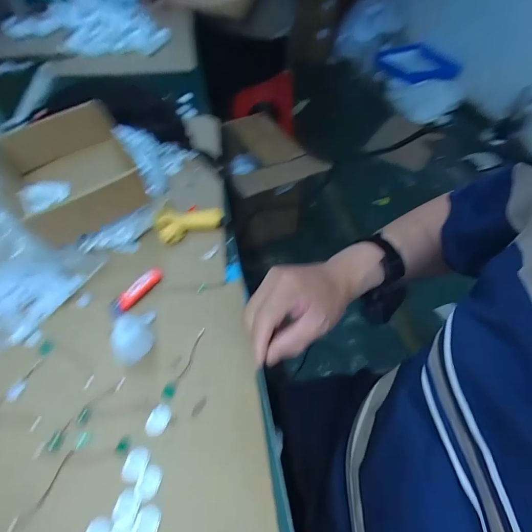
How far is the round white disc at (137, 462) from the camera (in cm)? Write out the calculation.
Opposite edges: (143, 447), (126, 482)
True size: about 4.0 cm
Size in the image = sqrt((143 - 126)^2 + (482 - 447)^2) = 39 px
Focal length: about 340 px
Distance from the camera = focal length * true size / size in the image = 340 * 4.0 / 39 = 34.9 cm
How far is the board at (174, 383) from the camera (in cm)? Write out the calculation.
Opposite edges: (205, 329), (161, 397)
True size: about 10.1 cm
Size in the image = sqrt((205 - 161)^2 + (397 - 329)^2) = 81 px
Distance from the camera = focal length * true size / size in the image = 340 * 10.1 / 81 = 42.4 cm
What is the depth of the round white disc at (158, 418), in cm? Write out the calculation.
Opposite edges: (166, 404), (150, 436)
True size: about 4.0 cm
Size in the image = sqrt((166 - 150)^2 + (436 - 404)^2) = 36 px
Distance from the camera = focal length * true size / size in the image = 340 * 4.0 / 36 = 37.8 cm
